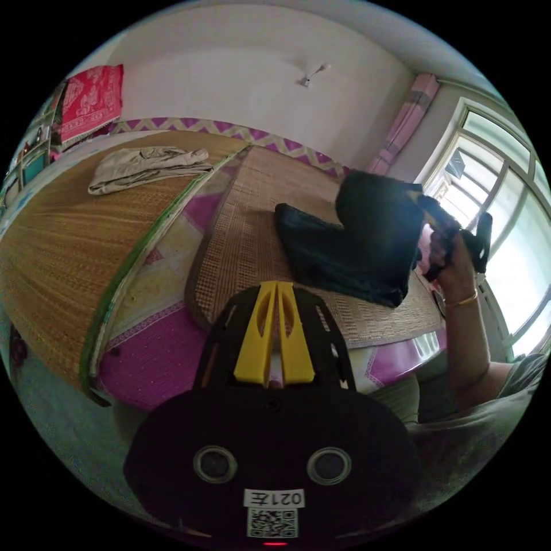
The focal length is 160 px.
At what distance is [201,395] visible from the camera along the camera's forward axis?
0.156ft

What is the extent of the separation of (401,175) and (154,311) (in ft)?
7.58

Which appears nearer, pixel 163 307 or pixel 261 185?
pixel 163 307

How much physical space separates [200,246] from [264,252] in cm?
13.2

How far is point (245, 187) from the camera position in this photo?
0.52m

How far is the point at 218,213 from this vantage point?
0.36 m

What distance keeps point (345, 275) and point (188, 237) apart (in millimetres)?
358

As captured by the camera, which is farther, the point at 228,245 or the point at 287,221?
the point at 287,221

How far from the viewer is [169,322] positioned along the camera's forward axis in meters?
0.19

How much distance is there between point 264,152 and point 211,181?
1.06 meters

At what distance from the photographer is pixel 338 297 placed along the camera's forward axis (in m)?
0.34

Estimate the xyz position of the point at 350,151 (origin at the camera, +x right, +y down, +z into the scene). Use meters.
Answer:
(0.889, -1.611, 1.528)

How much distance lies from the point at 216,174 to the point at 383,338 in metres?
0.78

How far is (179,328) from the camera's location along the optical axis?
7.69 inches

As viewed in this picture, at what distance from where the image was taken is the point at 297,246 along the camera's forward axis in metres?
0.37

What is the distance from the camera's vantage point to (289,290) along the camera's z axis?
112 mm

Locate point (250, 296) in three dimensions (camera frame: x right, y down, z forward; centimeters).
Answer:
(-1.9, 1.0, 10.5)

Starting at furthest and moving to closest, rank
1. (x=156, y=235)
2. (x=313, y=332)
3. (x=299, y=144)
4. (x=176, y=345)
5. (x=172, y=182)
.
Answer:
(x=299, y=144), (x=172, y=182), (x=156, y=235), (x=176, y=345), (x=313, y=332)

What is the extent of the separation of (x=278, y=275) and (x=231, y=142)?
147.3cm

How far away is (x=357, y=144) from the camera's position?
145.9 centimetres

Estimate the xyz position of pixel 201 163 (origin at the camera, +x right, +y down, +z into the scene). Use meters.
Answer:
(-0.284, -0.431, 0.465)

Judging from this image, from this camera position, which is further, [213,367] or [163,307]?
[163,307]

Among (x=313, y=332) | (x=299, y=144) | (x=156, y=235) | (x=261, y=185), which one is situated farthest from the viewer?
(x=299, y=144)
